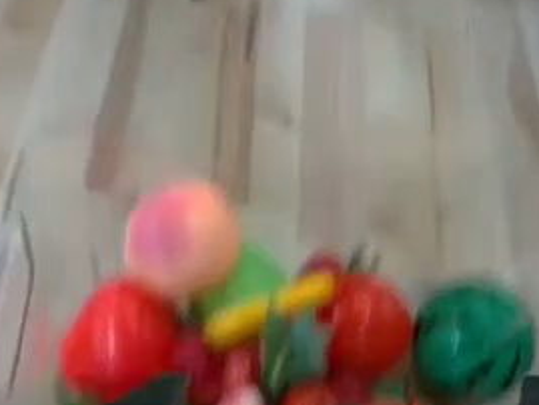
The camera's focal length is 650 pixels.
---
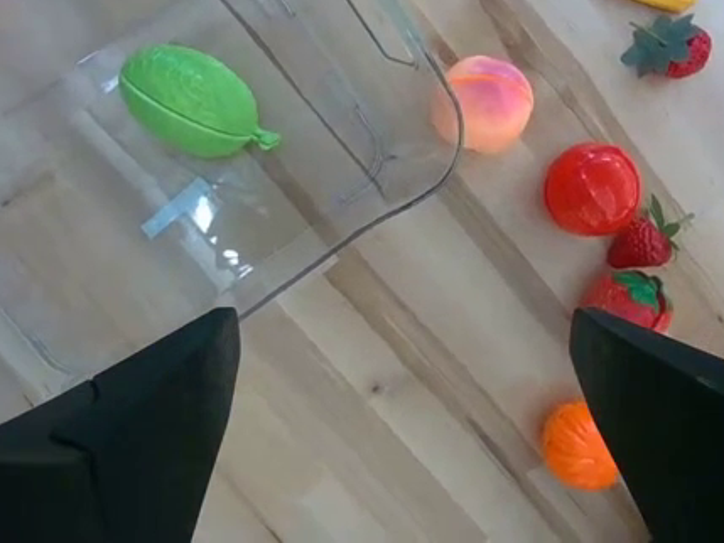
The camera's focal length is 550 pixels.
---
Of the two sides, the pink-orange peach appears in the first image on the left.
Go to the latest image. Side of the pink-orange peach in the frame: right.
